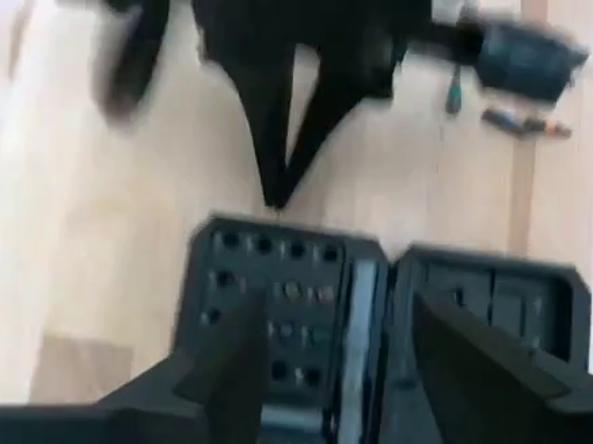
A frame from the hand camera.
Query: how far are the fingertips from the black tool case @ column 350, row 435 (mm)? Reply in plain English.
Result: Something like 98 millimeters.
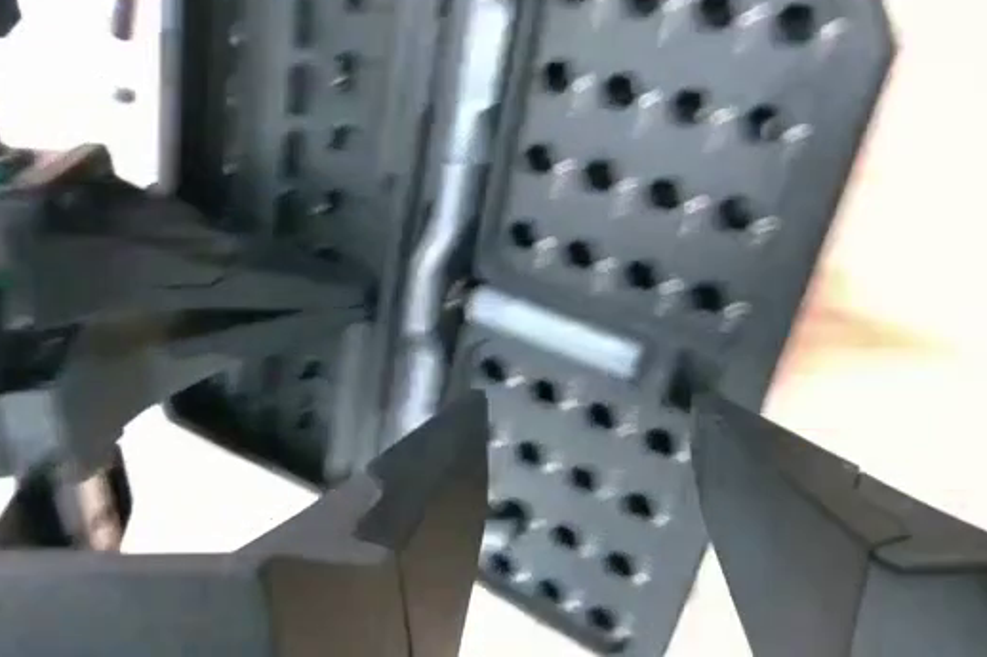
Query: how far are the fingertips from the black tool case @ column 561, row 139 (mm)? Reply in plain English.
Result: Something like 70 millimeters.
